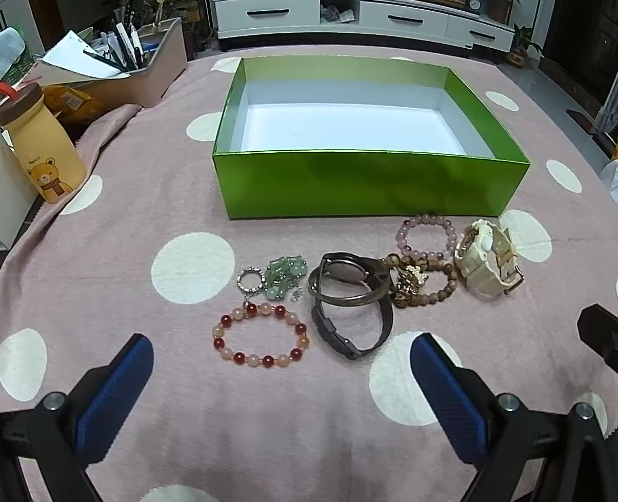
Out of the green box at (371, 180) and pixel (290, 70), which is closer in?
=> green box at (371, 180)
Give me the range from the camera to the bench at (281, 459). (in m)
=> 0.167
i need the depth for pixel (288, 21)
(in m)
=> 1.473
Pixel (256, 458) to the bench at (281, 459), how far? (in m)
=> 0.016
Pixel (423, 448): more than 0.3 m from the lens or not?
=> No.
